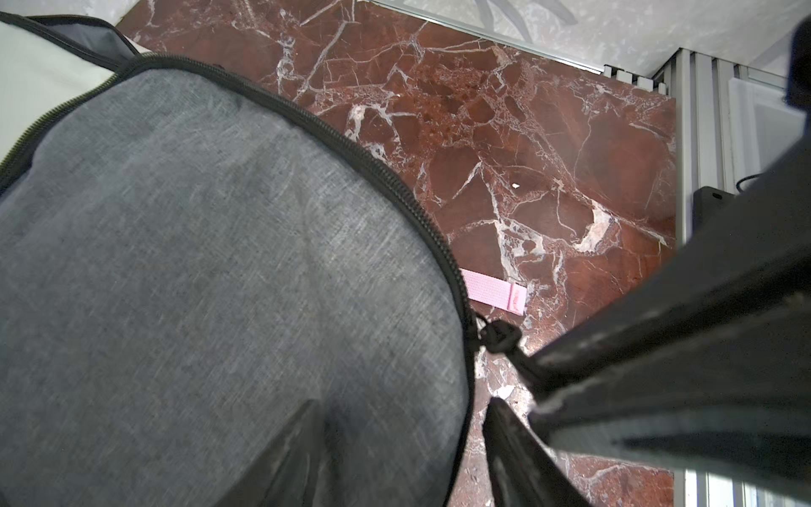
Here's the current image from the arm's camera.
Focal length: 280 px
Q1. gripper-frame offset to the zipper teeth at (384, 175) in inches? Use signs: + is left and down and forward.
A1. +0.3, -2.5, +1.7

